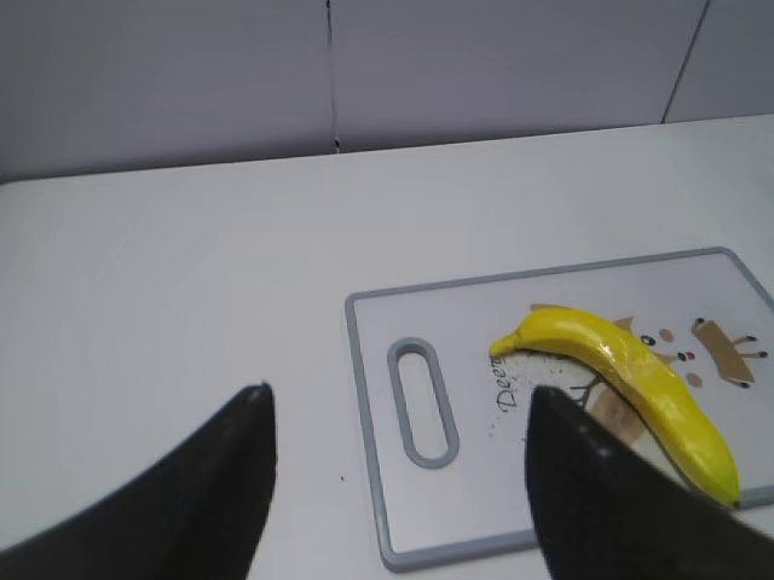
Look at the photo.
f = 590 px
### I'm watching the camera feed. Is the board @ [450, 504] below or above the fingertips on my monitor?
Below.

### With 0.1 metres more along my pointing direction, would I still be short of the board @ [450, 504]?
Yes.

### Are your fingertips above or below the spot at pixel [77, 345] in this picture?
Below.

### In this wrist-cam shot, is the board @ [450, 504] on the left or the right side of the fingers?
Right.

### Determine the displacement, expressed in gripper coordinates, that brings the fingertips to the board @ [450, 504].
Right: 0.037 metres; down: 0.211 metres; forward: 0.217 metres.

